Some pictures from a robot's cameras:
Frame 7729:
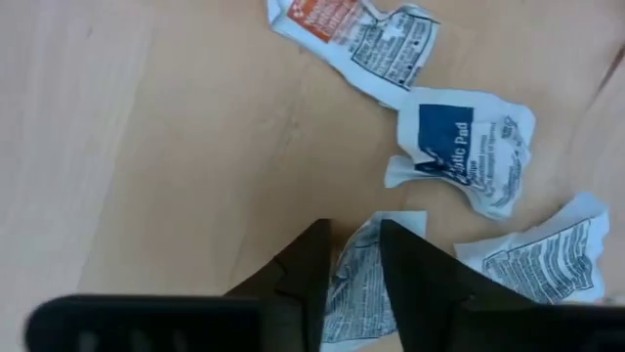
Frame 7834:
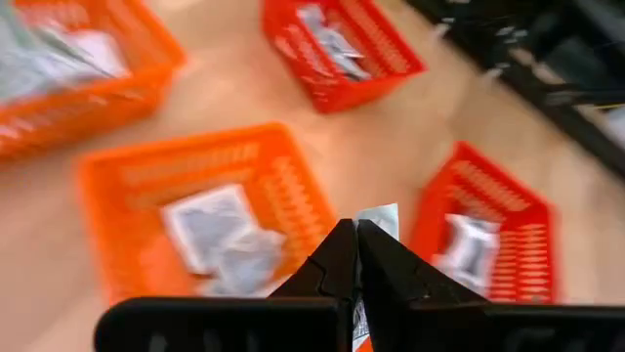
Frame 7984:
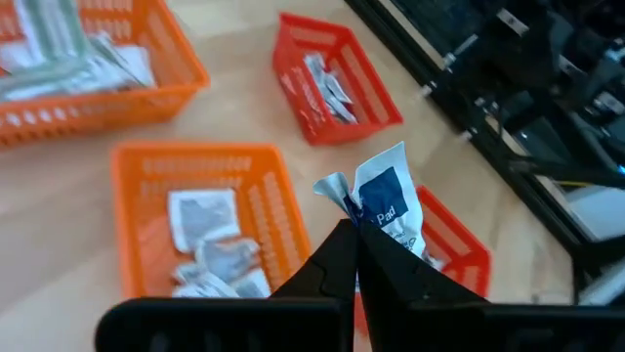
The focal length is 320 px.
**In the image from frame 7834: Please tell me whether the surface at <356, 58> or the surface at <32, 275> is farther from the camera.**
It would be the surface at <356, 58>.

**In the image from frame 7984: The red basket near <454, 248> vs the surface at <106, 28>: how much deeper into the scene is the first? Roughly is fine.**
The red basket near <454, 248> is 0.08 meters farther back.

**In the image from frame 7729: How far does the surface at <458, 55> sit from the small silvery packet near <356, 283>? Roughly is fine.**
I get 0.08 meters.

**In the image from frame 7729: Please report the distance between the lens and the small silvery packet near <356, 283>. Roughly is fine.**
It's about 0.11 meters away.

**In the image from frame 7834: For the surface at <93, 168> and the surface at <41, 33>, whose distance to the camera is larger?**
The surface at <41, 33>, I'd say.

